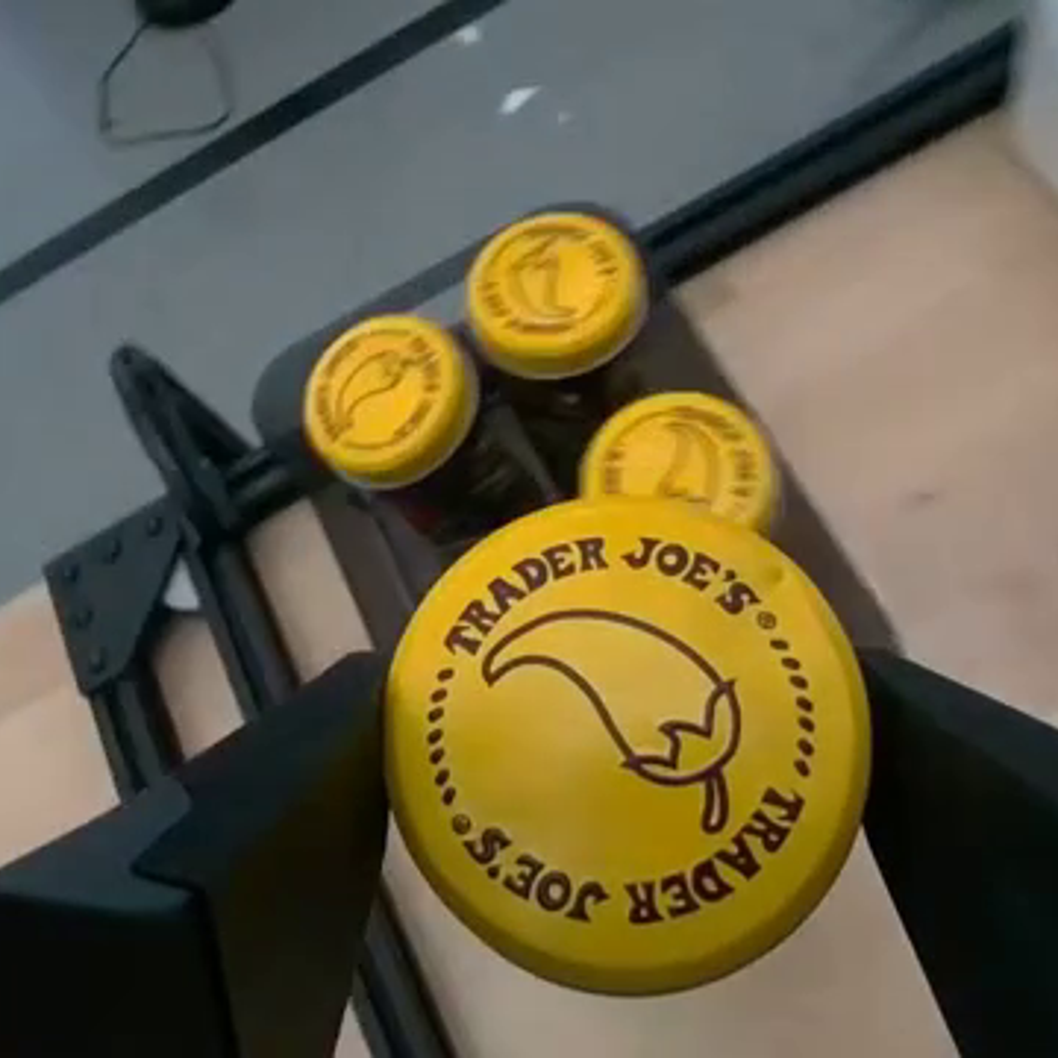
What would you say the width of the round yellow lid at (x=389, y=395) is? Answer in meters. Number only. 0.049
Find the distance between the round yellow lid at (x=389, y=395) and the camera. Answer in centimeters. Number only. 26.2
